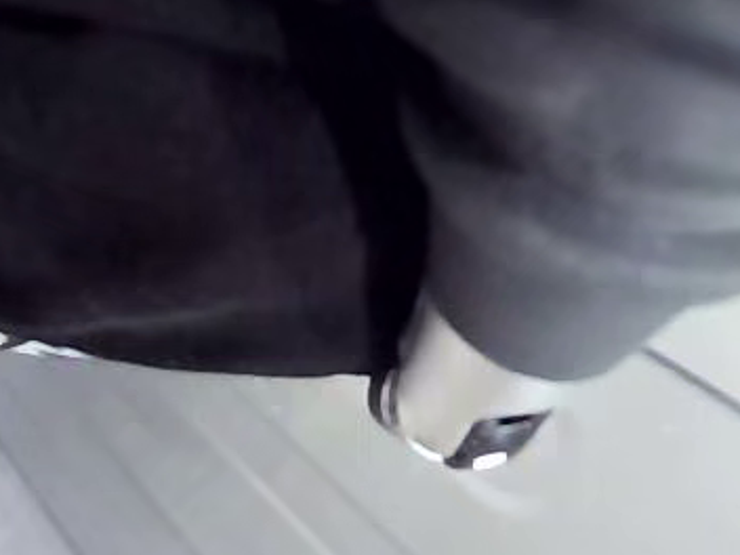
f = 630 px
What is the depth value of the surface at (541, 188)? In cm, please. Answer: 10 cm.
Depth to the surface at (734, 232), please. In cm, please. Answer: 10 cm.
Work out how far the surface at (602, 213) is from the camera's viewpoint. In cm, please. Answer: 10 cm.
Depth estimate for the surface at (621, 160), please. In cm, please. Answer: 9 cm.
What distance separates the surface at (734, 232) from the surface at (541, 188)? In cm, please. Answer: 3 cm.
